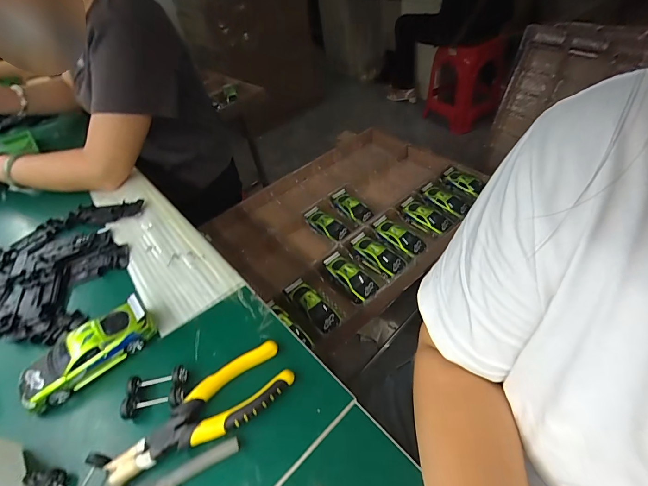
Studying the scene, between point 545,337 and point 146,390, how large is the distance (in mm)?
366

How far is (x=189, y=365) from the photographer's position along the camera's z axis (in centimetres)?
38.1

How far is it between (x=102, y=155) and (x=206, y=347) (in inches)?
16.33

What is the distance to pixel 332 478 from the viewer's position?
0.964ft

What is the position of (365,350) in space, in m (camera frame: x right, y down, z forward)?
(0.118, 0.298, 0.962)

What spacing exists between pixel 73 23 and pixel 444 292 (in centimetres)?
94.3

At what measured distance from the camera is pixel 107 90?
60.9cm

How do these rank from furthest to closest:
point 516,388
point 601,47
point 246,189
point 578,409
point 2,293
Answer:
point 246,189 > point 601,47 > point 2,293 > point 516,388 > point 578,409

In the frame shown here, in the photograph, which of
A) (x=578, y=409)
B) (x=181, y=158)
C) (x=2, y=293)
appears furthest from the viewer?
(x=181, y=158)

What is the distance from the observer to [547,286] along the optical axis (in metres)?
0.197

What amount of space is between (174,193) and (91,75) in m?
0.317

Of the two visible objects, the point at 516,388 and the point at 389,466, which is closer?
the point at 516,388

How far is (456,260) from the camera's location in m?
0.290

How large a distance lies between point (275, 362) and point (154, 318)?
0.168 metres

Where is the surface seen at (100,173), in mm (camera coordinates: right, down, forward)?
(-384, -122, 608)

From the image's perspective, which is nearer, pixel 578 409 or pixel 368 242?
pixel 578 409

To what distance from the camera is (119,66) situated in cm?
58.6

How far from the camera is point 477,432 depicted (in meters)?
0.262

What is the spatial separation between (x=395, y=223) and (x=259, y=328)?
1.574ft

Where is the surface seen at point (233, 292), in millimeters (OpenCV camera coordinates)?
(-112, 61, 440)

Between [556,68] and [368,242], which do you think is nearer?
[368,242]

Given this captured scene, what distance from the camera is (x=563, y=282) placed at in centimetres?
18.8

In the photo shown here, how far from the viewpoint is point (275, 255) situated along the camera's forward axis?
31.12 inches
